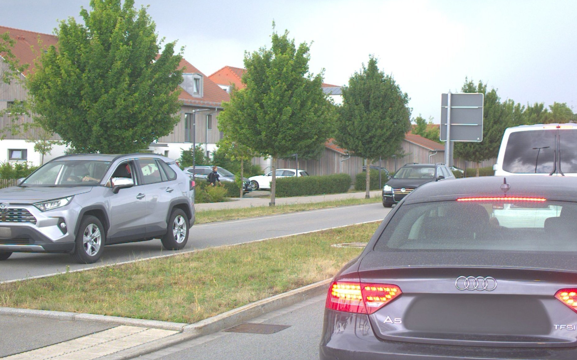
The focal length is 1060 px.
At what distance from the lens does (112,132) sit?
96.6 feet

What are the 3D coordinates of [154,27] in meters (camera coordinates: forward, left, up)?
(30.42, 3.86, 4.36)

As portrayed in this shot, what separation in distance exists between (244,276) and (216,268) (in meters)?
0.97

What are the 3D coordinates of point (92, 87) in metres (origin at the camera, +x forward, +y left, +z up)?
(29.30, 5.44, 2.55)

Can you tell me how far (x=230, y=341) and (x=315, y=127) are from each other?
31727 millimetres

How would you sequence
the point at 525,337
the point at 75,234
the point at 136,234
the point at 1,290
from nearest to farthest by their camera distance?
the point at 525,337 → the point at 1,290 → the point at 75,234 → the point at 136,234

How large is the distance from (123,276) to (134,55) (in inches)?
667

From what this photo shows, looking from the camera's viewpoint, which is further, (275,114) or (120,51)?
(275,114)

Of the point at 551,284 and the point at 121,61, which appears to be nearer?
the point at 551,284

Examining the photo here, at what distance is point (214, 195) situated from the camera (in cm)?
4713

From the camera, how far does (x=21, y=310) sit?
1005 cm

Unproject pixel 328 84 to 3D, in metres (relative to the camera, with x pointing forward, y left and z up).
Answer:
(40.97, -1.53, 3.68)

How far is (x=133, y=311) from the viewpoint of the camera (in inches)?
394

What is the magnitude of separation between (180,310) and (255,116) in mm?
30693

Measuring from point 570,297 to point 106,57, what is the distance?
84.2 feet

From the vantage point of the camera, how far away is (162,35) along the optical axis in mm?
29583

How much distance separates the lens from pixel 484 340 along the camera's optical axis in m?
4.77

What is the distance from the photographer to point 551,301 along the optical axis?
15.5ft

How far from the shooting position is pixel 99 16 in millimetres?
30569

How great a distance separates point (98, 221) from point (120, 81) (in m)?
14.1

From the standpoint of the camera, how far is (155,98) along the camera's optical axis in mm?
29726

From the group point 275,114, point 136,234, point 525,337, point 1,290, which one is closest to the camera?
point 525,337

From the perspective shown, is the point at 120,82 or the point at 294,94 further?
the point at 294,94
